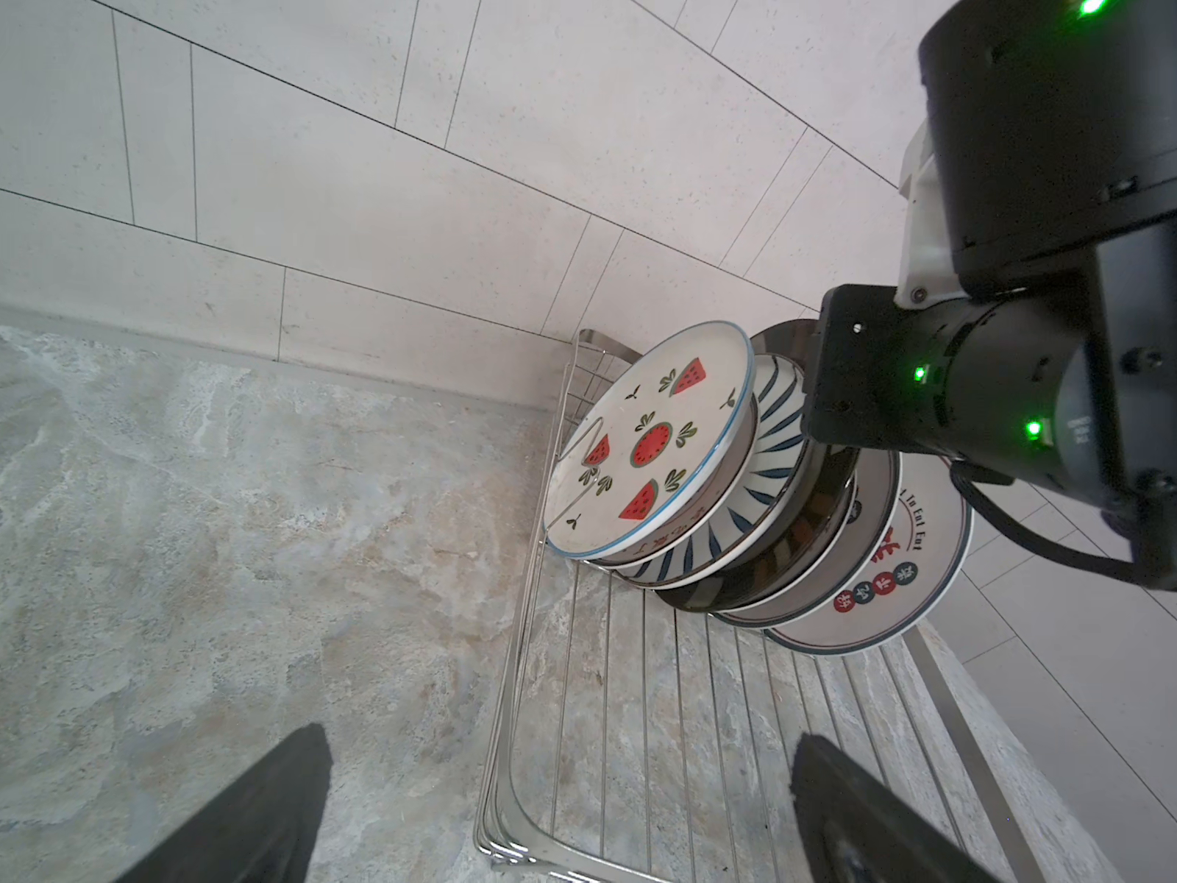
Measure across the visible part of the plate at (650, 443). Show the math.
Real size ≈ 19.8 cm
Edges: (557, 550), (745, 334)
Size in pixels = √((745 − 557)² + (550 − 334)²) = 286 px
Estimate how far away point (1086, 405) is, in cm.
11.8
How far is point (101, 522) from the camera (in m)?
0.286
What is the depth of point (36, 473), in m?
0.288
